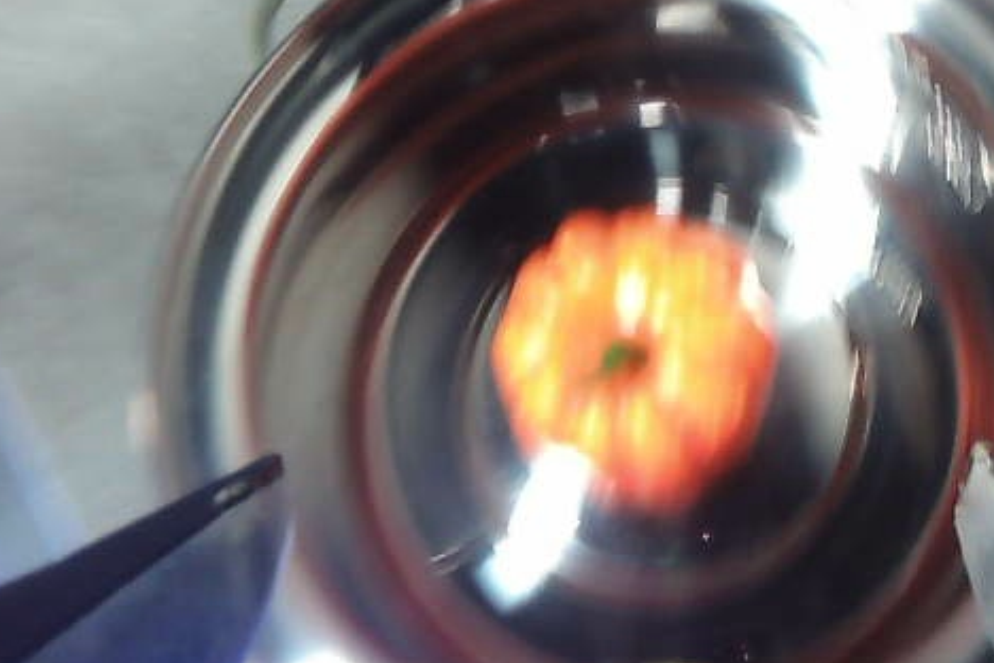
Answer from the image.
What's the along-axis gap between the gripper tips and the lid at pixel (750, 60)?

6.6 in.

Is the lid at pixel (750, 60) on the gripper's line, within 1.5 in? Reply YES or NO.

NO.

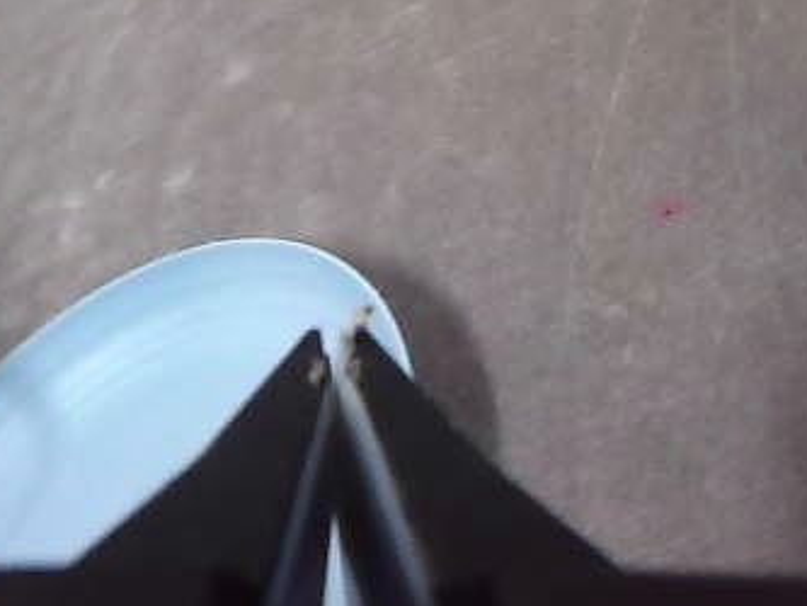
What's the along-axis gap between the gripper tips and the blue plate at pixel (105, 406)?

7.1 in.

